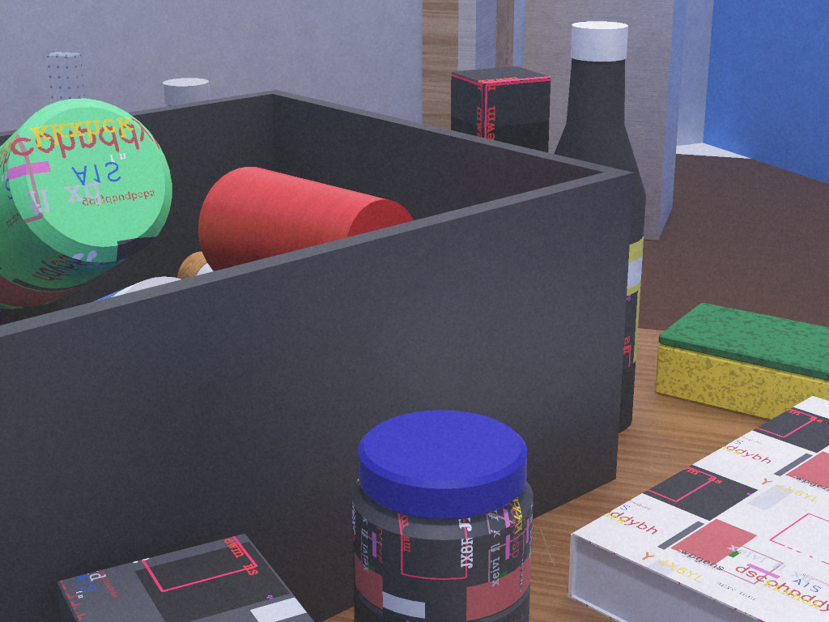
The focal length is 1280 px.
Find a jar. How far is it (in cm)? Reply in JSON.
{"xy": [442, 521], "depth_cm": 43.5}
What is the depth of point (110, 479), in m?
0.473
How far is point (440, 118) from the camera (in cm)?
361.3
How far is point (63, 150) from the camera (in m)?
0.577
